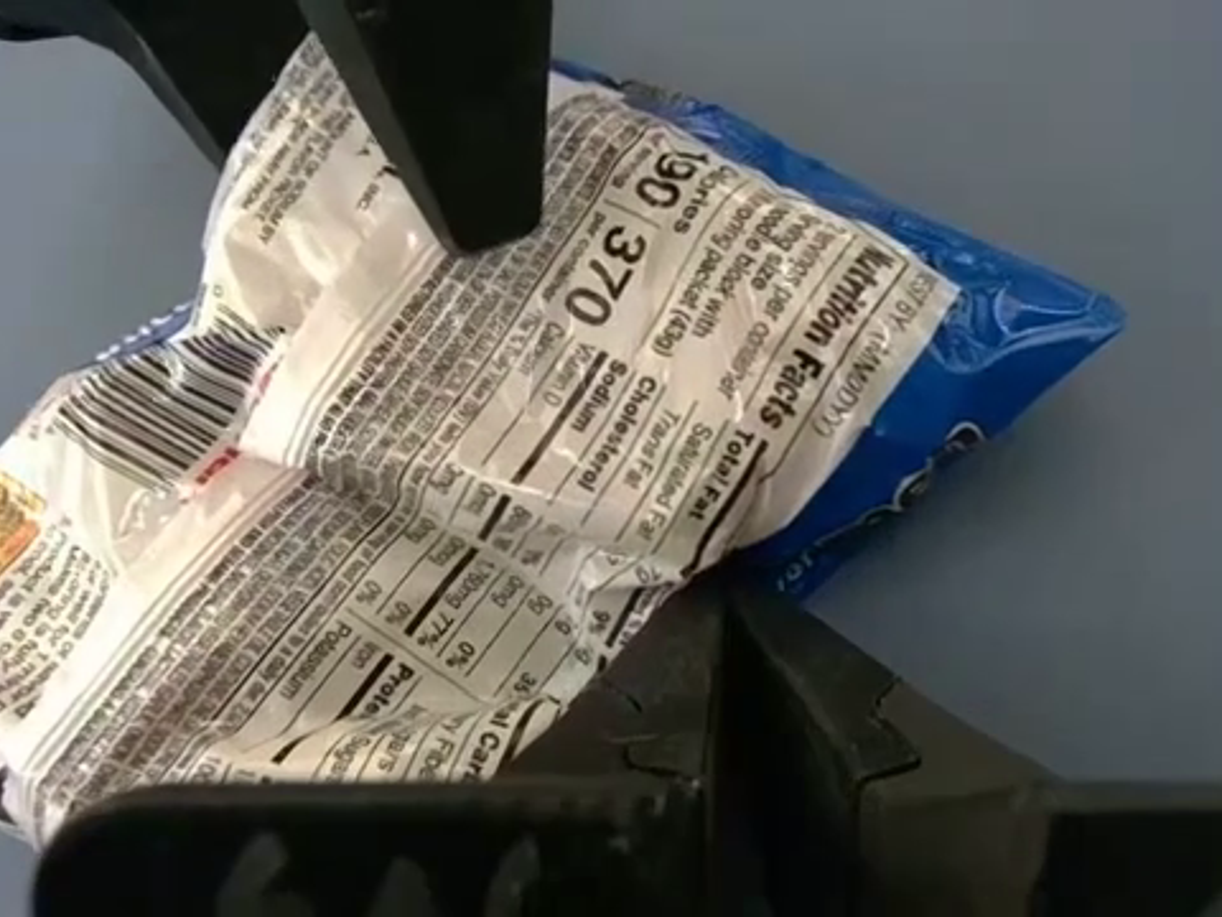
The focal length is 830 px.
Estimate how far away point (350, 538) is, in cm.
9.4
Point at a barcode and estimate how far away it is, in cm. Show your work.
Pixel: (146, 416)
Opposite edges: (106, 465), (227, 314)
Apparent span = √((227 - 106)² + (465 - 314)²) = 193 px
Actual span ≈ 2.3 cm
Distance = focal length · actual span / apparent span = 830 · 2.3 / 193 = 9.9 cm
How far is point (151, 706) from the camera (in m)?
0.088
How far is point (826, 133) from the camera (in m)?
0.132
